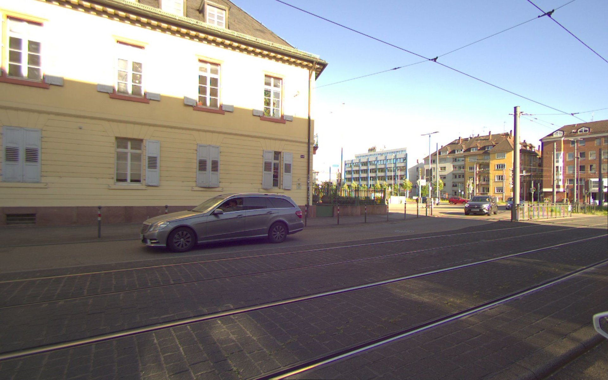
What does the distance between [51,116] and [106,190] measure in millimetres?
3407

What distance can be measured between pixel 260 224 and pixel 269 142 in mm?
8719

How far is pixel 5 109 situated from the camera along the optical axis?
1173 cm

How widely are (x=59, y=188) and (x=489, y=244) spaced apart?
1563 centimetres

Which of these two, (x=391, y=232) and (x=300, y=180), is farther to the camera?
(x=300, y=180)

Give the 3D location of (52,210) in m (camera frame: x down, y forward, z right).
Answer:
(0.69, 12.44, -10.14)

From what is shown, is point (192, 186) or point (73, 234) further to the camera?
point (192, 186)

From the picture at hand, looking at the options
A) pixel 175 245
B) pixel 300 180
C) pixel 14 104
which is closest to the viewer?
pixel 175 245

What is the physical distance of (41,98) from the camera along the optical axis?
12.3 meters

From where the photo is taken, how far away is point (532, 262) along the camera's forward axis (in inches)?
261

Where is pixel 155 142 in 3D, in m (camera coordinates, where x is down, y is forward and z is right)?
(-2.21, 14.31, -6.90)

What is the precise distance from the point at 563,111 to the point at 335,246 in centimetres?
1590

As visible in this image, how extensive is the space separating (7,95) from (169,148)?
5861 mm

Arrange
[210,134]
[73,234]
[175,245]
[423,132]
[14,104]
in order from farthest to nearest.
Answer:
1. [423,132]
2. [210,134]
3. [14,104]
4. [73,234]
5. [175,245]

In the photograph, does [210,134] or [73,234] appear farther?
[210,134]

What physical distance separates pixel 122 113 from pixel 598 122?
105471mm

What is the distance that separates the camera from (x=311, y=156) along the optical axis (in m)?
18.8

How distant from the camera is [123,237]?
1012cm

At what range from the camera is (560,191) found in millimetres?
68416

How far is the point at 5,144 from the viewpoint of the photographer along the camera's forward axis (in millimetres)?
11725

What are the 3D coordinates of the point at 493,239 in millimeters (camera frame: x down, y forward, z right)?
(1385, 9528, 5734)

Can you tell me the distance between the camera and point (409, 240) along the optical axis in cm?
942

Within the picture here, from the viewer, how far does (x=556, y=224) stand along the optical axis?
1504 centimetres
